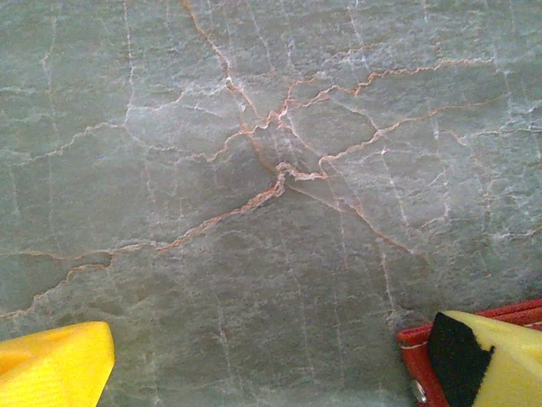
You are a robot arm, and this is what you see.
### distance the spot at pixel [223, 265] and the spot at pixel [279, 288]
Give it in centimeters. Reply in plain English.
Measured in 3D, the distance from the spot at pixel [223, 265] to the spot at pixel [279, 288] is 1.7 centimeters.

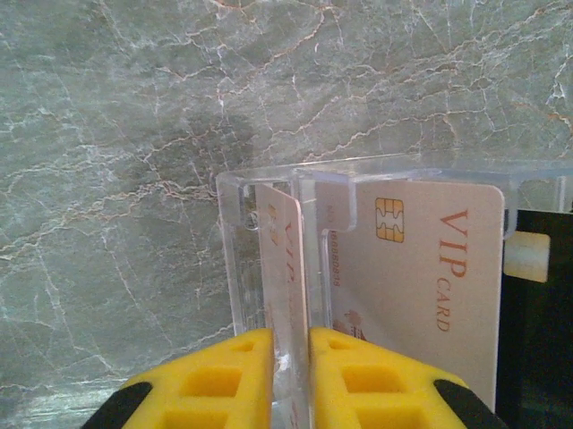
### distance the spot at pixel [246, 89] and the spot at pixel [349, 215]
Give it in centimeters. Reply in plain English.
Measured in 3D, the distance from the spot at pixel [246, 89] to the spot at pixel [349, 215] is 6.0 centimeters.

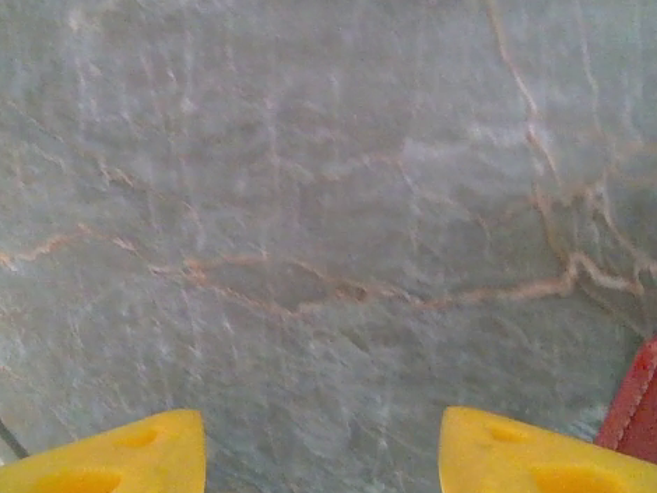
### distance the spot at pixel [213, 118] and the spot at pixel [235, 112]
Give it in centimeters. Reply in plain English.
Measured in 3D, the distance from the spot at pixel [213, 118] to the spot at pixel [235, 112] is 1.0 centimeters.

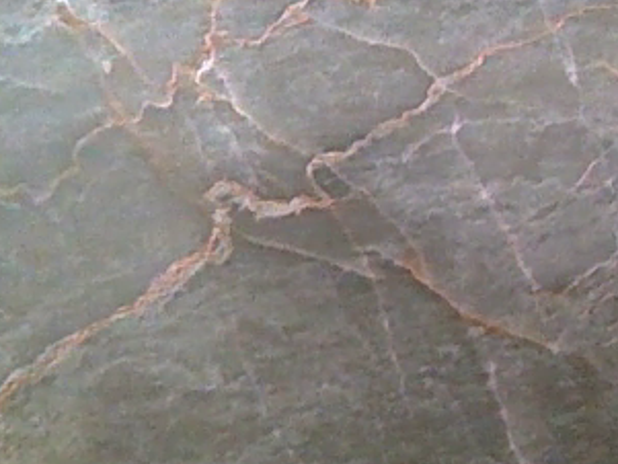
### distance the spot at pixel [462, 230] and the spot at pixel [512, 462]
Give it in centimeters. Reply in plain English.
Measured in 3D, the distance from the spot at pixel [462, 230] to the spot at pixel [512, 462] is 3.0 centimeters.

